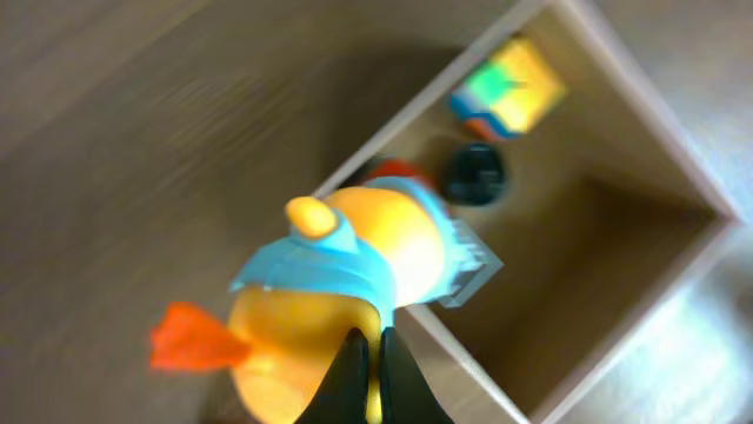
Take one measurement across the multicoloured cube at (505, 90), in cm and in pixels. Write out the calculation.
Real span ~ 5.5 cm
Opposite edges: (481, 66), (537, 121)
Apparent span = sqrt((537 - 481)**2 + (121 - 66)**2) = 78 px
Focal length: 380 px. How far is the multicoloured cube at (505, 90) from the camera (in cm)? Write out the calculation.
Distance = focal length * real span / apparent span = 380 * 5.5 / 78 = 26.8 cm
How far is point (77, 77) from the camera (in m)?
0.269
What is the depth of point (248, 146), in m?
0.287
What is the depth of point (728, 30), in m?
0.342
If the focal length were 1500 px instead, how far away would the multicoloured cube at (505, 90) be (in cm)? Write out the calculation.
Distance = focal length * real span / apparent span = 1500 * 5.5 / 78 = 105.8 cm
